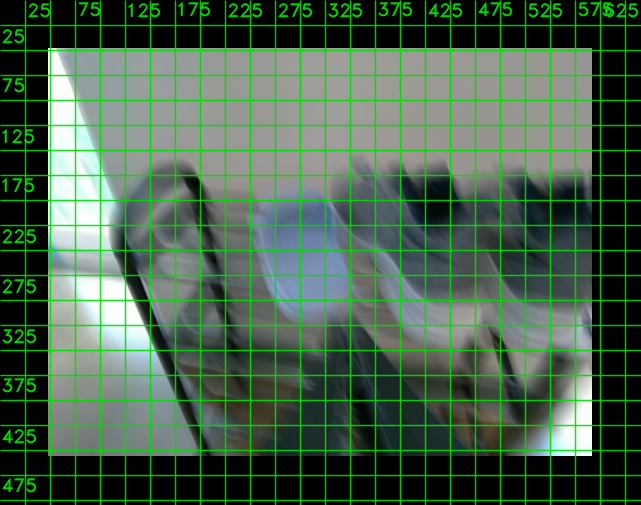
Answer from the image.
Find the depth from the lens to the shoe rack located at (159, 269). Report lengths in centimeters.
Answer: I'd say 40.5 centimeters.
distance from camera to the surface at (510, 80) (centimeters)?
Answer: 41.8 centimeters, roughly.
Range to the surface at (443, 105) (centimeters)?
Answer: I'd estimate 44.5 centimeters.
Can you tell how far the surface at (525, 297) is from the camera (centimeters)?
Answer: Maybe 28.0 centimeters.
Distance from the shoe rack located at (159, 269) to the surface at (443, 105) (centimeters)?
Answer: Around 41.9 centimeters.
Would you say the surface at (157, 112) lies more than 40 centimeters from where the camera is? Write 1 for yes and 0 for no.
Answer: 1
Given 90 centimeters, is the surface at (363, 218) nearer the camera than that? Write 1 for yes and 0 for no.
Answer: 1
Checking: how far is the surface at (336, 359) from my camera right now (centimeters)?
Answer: The camera is 8.0 centimeters from the surface at (336, 359).
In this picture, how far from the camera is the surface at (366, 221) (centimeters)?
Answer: 37.4 centimeters from the camera.
